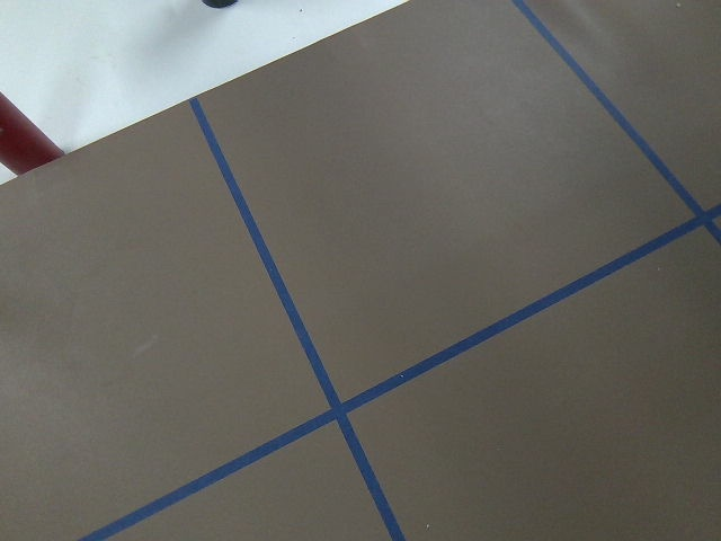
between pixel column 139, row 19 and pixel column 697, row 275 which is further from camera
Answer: pixel column 139, row 19
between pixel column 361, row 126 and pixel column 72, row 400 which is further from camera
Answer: pixel column 361, row 126
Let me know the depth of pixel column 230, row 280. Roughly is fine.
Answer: 21 inches
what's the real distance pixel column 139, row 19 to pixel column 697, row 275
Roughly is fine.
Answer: 29 inches
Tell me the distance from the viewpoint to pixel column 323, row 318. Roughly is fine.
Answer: 20 inches
